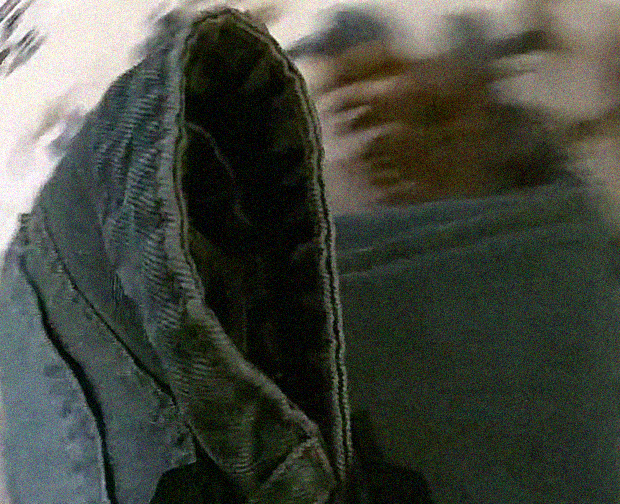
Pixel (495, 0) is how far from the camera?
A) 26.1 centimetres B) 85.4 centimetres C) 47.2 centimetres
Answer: A)
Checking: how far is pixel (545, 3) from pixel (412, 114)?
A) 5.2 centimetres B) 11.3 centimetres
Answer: B)
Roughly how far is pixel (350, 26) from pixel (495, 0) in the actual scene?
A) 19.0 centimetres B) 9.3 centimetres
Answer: B)
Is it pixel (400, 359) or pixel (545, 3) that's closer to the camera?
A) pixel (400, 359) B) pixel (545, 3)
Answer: A)
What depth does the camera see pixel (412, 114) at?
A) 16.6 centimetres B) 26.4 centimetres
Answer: B)
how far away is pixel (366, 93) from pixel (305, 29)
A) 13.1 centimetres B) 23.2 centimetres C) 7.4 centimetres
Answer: C)
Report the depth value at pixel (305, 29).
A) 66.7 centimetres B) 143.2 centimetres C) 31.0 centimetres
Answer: C)
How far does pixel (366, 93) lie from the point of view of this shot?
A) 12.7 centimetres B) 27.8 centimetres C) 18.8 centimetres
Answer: B)
